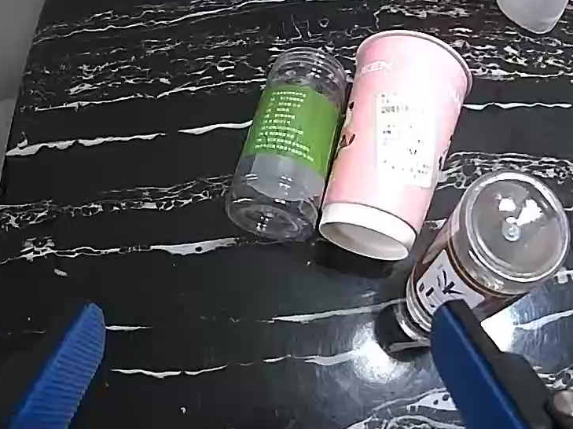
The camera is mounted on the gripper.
If a bug swapped left and right in a detector, which object would it wrongly call the right one, the green label at (293, 121) or the pink cup at (411, 82)?
The green label.

Looking from the camera, on which side of the pink cup at (411, 82) would you fail to find the green label at (293, 121), left or right?
Right.

